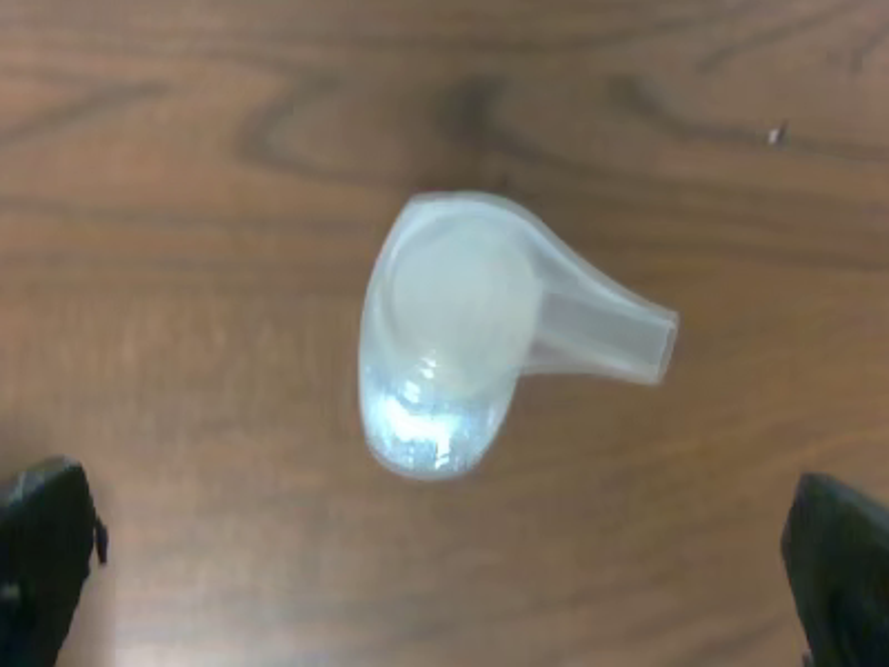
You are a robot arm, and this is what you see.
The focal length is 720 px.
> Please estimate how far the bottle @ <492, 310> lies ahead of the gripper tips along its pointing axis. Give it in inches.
The forward offset of the bottle @ <492, 310> from the gripper's fingertips along the gripper's pointing direction is 1.9 inches.
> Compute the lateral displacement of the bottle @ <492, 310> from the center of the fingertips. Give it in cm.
The left/right displacement of the bottle @ <492, 310> relative to the tool tip is 1.2 centimetres to the right.
